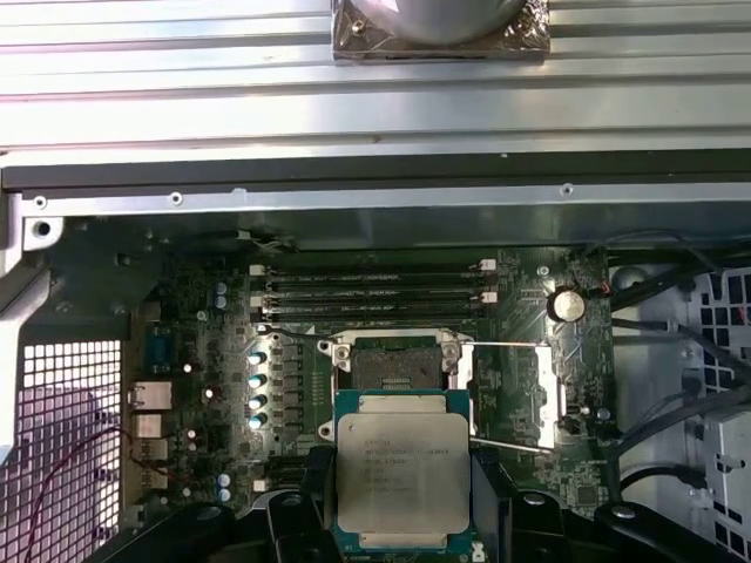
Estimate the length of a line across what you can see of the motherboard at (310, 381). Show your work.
Actual span: about 30.4 cm
Edges: (133, 381), (614, 381)
Span in the image = 614 - 133 = 481 px
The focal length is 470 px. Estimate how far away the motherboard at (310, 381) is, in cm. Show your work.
Distance from the camera = focal length * actual span / span in the image = 470 * 30.4 / 481 = 29.7 cm
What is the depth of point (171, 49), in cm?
35.1
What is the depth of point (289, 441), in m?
0.304
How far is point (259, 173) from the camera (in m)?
0.165
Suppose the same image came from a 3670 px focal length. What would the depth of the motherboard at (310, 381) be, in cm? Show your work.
Distance from the camera = focal length * actual span / span in the image = 3670 * 30.4 / 481 = 232.0 cm
